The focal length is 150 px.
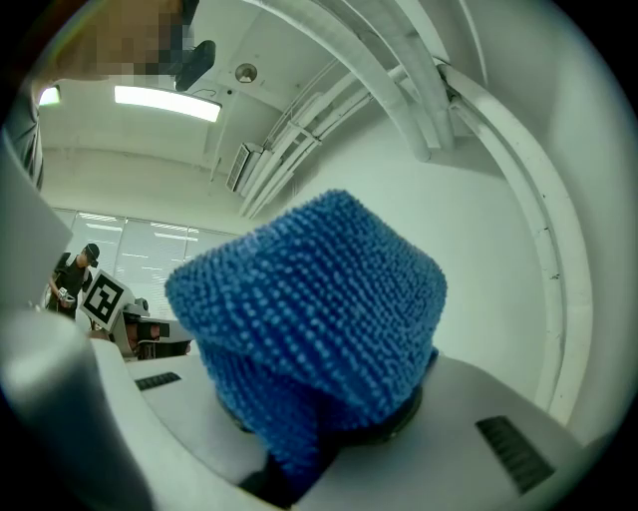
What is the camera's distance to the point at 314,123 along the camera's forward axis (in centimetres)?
130.1

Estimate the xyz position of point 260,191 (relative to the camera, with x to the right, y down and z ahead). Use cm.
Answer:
(-95.1, -101.7, 219.5)

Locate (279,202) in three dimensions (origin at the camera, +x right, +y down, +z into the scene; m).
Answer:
(-0.739, -0.958, 2.584)

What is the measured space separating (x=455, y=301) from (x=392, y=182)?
93.0 centimetres

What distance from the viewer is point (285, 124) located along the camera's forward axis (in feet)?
4.894

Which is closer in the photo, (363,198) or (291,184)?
(363,198)

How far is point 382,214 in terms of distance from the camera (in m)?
1.081

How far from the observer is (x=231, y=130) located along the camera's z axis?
1620 millimetres

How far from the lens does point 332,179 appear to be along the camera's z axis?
1563mm

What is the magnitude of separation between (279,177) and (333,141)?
0.844 metres

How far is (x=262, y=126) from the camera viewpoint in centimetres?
164.9

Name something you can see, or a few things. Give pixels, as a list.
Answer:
- cloth [320,320]

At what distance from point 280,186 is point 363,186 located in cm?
133.7

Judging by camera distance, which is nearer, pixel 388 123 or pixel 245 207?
pixel 388 123

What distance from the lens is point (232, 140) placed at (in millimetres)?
1776

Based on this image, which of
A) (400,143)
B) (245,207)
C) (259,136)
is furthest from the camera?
(245,207)

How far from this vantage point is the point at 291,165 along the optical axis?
171.3cm

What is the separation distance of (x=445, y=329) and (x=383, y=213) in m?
0.887
